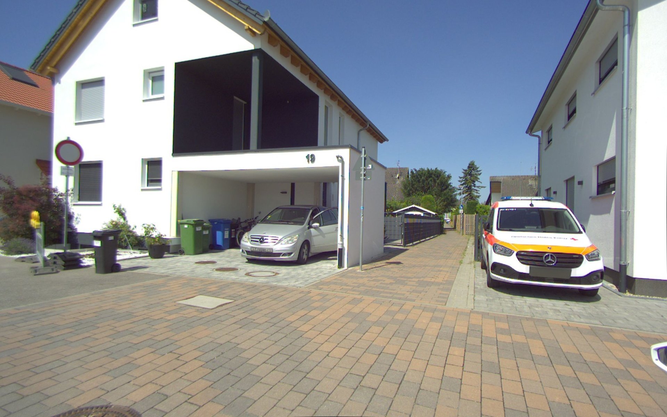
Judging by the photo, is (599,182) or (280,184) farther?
(280,184)

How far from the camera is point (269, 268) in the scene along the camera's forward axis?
8.14 m

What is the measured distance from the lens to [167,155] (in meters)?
10.9

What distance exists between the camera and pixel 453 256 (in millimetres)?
11740

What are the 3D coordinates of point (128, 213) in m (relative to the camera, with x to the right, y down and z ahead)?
(-6.94, 0.07, 11.45)

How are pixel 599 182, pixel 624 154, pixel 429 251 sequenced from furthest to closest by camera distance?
pixel 429 251 → pixel 599 182 → pixel 624 154

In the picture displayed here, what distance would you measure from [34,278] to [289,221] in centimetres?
611

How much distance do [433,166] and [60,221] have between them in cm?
3840

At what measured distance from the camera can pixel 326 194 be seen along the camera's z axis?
15.2 metres

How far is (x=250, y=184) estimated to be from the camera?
14683 millimetres

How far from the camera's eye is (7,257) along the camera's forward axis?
910cm

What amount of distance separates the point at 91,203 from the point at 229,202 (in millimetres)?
4682

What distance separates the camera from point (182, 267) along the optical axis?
7875 millimetres

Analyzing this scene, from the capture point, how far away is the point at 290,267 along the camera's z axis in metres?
8.27

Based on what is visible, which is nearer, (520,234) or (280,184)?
(520,234)

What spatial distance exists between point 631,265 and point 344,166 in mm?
6193

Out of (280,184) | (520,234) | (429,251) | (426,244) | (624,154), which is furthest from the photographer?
(426,244)

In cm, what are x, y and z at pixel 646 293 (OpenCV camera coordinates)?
(570, 145, 628)

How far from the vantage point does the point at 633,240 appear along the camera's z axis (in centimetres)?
639

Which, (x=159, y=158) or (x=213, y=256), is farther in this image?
(x=159, y=158)

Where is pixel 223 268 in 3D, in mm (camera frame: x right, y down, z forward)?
(-2604, 1284, 7893)

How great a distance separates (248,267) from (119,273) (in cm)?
265

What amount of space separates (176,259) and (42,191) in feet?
22.8
